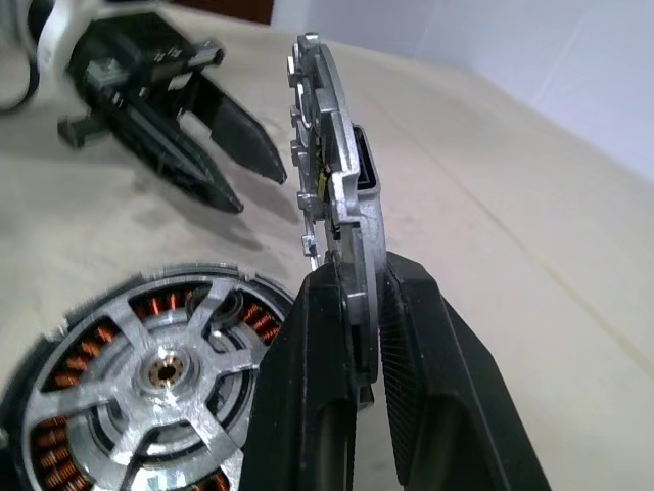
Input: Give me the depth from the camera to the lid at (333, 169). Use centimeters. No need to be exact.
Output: roughly 9 cm
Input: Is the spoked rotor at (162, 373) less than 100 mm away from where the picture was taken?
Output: no
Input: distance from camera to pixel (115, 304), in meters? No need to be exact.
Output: roughly 0.15 m
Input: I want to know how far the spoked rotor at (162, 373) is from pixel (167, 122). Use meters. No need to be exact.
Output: roughly 0.11 m
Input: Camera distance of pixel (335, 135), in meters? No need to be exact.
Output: roughly 0.09 m
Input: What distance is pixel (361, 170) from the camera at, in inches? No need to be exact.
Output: roughly 3 in
